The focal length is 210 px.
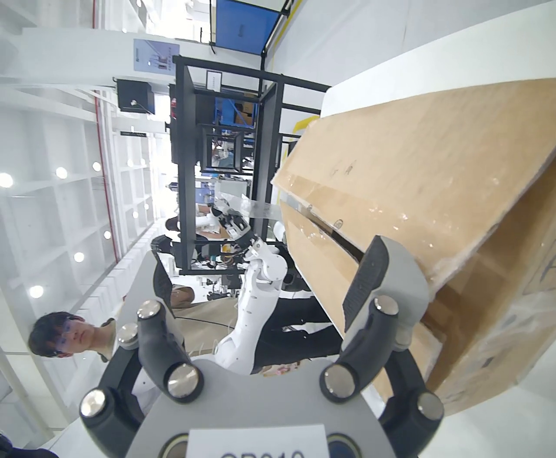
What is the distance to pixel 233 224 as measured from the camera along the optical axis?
0.578m

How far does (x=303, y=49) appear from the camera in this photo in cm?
221.0

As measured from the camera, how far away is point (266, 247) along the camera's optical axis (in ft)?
1.916

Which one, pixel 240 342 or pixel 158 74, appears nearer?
pixel 240 342

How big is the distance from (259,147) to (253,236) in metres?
0.688

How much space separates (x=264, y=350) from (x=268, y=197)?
682mm

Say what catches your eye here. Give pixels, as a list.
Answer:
- box (412, 172)

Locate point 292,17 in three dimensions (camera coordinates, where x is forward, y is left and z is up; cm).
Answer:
(250.8, -33.1, 294.2)

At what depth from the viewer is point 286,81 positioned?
2.344 ft

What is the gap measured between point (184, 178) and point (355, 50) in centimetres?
156.6

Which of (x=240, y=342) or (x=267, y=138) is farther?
(x=267, y=138)

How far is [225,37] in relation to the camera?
10.990 ft

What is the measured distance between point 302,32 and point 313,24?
322mm

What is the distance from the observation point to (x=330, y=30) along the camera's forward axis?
165.7 centimetres

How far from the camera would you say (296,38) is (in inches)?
94.52

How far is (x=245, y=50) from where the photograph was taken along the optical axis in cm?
367.1

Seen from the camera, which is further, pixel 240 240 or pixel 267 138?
pixel 267 138

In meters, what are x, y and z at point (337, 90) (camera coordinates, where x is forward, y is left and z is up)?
(0.528, -0.186, 0.393)
